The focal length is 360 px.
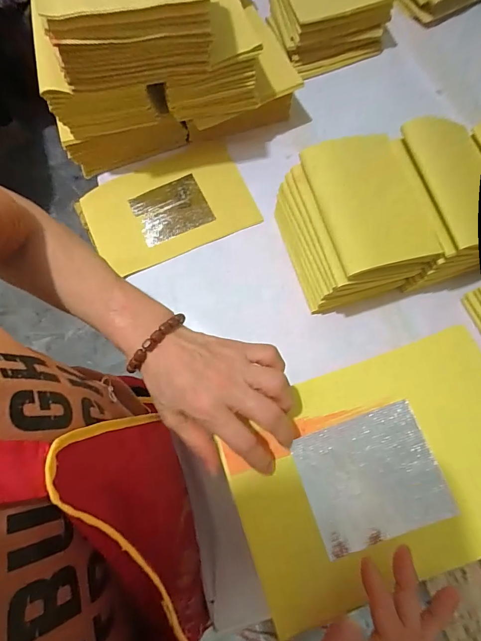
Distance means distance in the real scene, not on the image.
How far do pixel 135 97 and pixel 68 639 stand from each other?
503 millimetres

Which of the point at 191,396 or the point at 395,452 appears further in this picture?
the point at 395,452

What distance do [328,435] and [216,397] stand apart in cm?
10.5

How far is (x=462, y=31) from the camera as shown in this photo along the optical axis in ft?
2.166

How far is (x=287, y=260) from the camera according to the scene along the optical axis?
1.643 ft

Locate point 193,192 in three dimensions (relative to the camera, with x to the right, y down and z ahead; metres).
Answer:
(-0.068, -0.188, 0.530)

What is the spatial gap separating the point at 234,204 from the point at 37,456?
0.438 m

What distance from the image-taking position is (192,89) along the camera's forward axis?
0.450 meters

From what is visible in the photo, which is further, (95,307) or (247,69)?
(247,69)

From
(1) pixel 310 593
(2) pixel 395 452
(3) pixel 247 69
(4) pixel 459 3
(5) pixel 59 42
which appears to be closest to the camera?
(1) pixel 310 593

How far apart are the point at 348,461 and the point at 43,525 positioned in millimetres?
216

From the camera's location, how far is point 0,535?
5.73 inches

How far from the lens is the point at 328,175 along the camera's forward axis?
1.335 feet

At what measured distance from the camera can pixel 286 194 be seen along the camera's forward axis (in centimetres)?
45.7

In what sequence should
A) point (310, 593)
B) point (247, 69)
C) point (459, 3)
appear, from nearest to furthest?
point (310, 593) < point (247, 69) < point (459, 3)

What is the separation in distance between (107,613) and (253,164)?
21.75 inches

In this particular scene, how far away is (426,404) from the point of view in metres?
0.297

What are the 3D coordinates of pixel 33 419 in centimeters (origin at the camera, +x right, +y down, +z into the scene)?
(-9.9, 4.7, 17.3)

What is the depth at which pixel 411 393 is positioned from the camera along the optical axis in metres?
0.300

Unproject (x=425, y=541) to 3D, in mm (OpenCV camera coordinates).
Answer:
(137, 163, 266)

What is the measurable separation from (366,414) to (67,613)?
0.234 metres

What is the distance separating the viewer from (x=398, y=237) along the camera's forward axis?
38.2 centimetres
